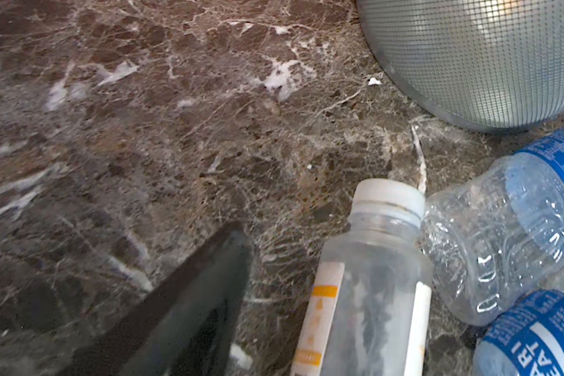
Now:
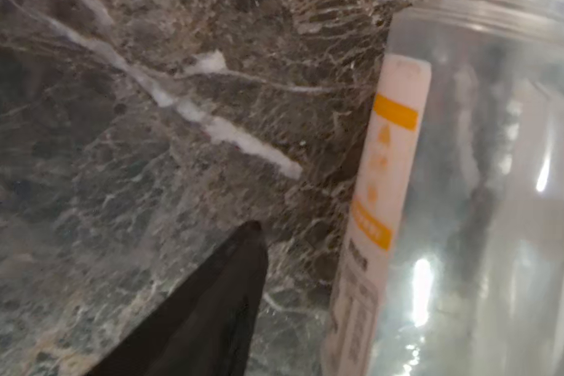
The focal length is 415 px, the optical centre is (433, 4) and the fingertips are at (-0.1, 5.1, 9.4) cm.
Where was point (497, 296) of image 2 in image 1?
out of view
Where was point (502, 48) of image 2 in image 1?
[380, 254]
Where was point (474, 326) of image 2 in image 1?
out of view
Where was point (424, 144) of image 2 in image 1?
[339, 304]
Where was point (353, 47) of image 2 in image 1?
[294, 270]
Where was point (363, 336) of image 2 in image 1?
out of view
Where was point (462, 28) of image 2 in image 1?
[361, 243]
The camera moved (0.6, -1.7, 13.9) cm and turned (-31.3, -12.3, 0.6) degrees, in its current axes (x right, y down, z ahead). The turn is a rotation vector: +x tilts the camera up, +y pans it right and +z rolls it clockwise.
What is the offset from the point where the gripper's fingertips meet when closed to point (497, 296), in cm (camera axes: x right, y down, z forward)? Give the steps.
Match in image 1: out of view, so can't triangulate
Depth ≈ 8.2 cm
Right of the camera ≈ 1.3 cm
Down from the camera ≈ 5.4 cm
From the fingertips = (right, down, depth) − fingertips = (1.3, 5.4, 8.2) − (-0.1, 5.1, 9.4) = (1.4, 0.3, -1.2) cm
If I closed now, would that point be between the fingertips? yes
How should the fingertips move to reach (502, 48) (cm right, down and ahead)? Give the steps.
Match in image 1: (380, 254)
Lens distortion: small, but non-square pixels can throw off triangulation
Depth ≈ 8.5 cm
Right of the camera = (x − centre x) × depth / focal length = (502 − 433) × 8.5 / 415 = 1.4 cm
Down from the camera = (y − centre y) × depth / focal length = (48 − 4) × 8.5 / 415 = 0.9 cm
From the fingertips = (right, down, depth) − fingertips = (1.4, 0.9, 8.5) − (-0.1, 5.1, 9.4) = (1.5, -4.2, -0.9) cm
If I closed now, would that point be between the fingertips? no
